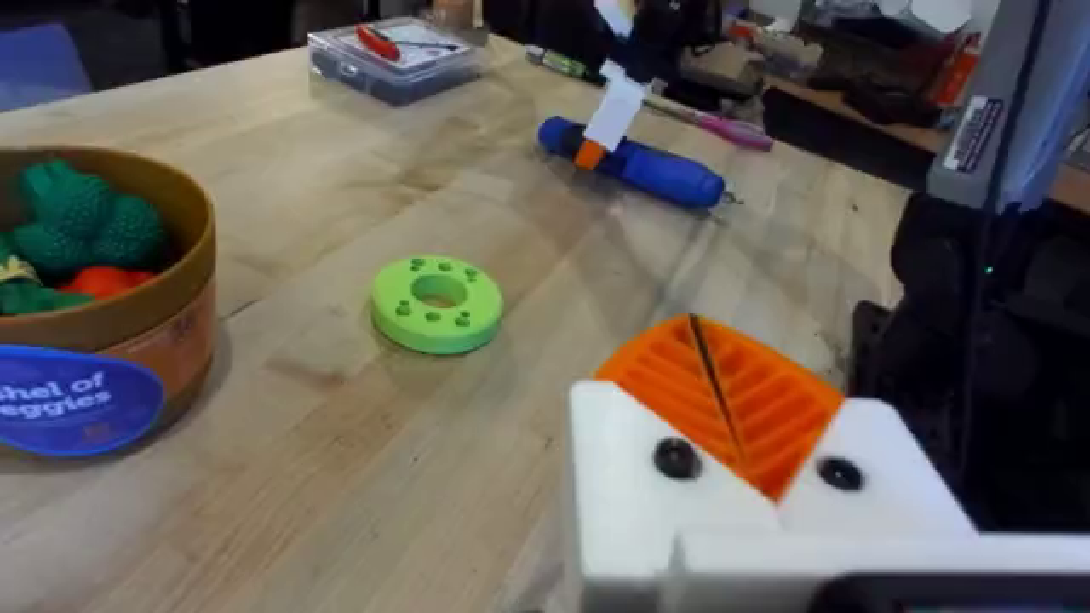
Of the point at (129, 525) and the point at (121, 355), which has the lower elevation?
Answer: The point at (129, 525)
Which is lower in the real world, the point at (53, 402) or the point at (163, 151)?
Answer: The point at (163, 151)
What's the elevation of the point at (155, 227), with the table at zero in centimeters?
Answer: 7.9 centimetres
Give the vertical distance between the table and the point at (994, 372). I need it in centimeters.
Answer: 9.1 centimetres
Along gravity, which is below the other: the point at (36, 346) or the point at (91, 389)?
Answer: The point at (91, 389)
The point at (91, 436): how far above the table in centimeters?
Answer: 2.3 centimetres
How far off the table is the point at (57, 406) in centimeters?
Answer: 4.9 centimetres
